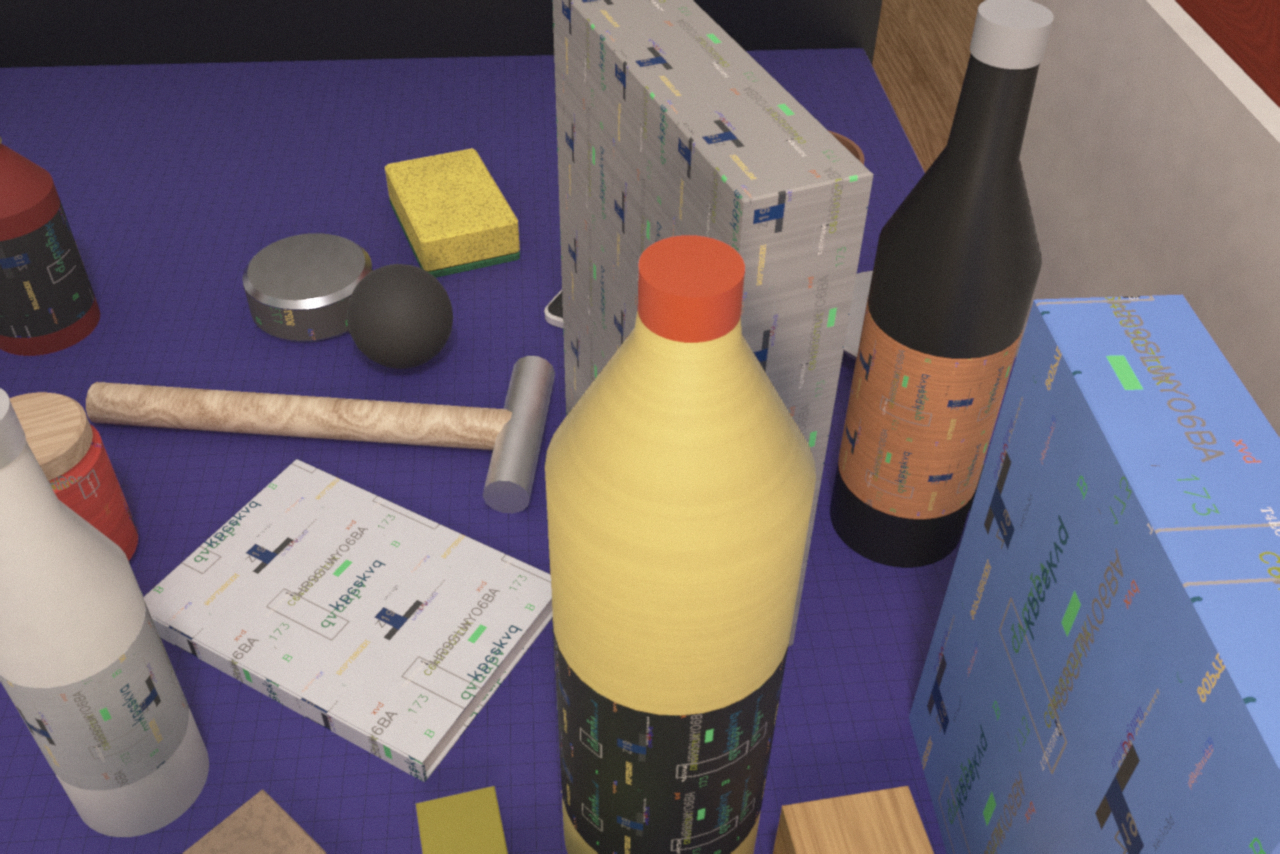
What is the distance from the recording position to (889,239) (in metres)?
0.559

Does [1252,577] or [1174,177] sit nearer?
[1252,577]

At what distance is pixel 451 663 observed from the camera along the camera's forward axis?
59.3 centimetres

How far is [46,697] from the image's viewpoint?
18.37 inches

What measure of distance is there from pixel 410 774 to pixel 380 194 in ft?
1.684

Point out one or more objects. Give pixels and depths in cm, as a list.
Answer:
- hammer [358, 421]: 71.3 cm
- bottle [945, 312]: 54.6 cm

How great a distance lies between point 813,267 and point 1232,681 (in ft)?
0.696

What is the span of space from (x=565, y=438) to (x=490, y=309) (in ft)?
1.525

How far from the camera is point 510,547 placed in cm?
67.1

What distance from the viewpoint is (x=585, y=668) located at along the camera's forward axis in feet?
1.360

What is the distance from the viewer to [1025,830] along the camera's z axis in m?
0.445

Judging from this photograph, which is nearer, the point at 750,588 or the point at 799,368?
the point at 750,588

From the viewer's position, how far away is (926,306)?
54.9 cm

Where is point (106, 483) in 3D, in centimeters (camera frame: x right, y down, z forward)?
(-27.5, 2.9, 62.0)

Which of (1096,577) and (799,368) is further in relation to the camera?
(799,368)

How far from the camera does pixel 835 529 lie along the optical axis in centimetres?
68.3

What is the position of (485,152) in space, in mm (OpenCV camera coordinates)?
(-127, -225, 984)

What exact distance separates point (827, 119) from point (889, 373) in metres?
0.510
